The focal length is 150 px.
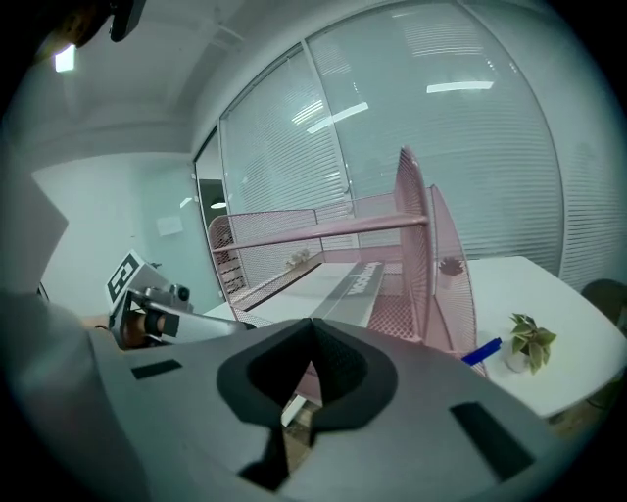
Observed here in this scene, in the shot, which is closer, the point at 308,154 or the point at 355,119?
the point at 355,119

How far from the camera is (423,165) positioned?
468 mm

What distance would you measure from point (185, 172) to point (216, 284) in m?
1.627

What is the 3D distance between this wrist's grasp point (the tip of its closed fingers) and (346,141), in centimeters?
76.8

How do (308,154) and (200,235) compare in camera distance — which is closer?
(308,154)

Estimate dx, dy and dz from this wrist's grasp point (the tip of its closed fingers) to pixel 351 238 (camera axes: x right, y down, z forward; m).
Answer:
(0.191, -0.101, 0.618)

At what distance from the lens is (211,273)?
176.9cm

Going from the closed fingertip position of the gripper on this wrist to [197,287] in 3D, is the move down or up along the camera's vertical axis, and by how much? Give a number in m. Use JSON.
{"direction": "down", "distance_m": 0.459}

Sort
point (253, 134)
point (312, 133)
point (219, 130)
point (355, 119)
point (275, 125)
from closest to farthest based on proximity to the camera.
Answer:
point (355, 119)
point (312, 133)
point (275, 125)
point (253, 134)
point (219, 130)

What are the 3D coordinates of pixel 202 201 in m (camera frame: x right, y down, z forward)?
(-1.561, -0.653, 1.724)

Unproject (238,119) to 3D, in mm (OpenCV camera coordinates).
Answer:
(-659, -1125, 957)

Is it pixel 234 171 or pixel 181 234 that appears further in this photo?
pixel 181 234

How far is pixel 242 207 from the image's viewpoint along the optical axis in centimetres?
113.5

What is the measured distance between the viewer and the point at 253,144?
0.927 meters

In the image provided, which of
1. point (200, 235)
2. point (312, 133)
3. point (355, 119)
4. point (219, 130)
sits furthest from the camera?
point (200, 235)

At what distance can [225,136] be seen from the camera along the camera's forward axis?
108.9 centimetres

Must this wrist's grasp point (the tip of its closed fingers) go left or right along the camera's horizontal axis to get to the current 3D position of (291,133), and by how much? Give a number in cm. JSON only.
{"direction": "left", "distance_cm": 12.9}

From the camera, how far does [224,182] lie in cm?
119.1

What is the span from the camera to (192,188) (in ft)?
5.259

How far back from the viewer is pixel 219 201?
198.2 cm

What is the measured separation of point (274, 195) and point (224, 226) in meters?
0.801

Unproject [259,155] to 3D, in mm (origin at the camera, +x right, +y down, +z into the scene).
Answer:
(-394, -663, 919)

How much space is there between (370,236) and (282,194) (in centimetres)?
58.6

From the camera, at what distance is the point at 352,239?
0.721m

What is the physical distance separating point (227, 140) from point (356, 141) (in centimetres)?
123.2

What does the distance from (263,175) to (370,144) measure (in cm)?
72.2

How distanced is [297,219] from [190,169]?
232.3cm
